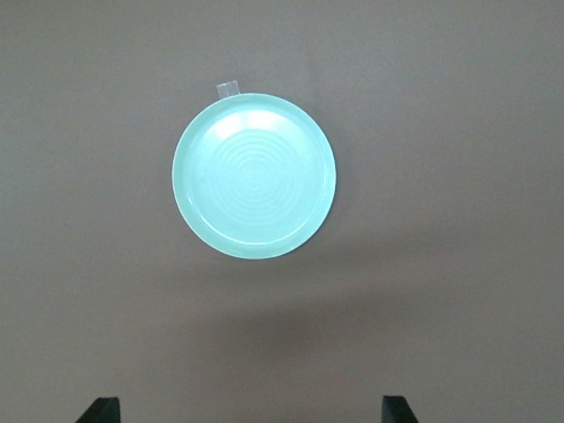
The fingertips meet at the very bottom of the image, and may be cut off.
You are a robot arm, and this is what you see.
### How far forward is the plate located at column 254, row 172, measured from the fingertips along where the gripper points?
Roughly 35.0 cm

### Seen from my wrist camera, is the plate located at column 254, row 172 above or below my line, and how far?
Up 10.8 cm

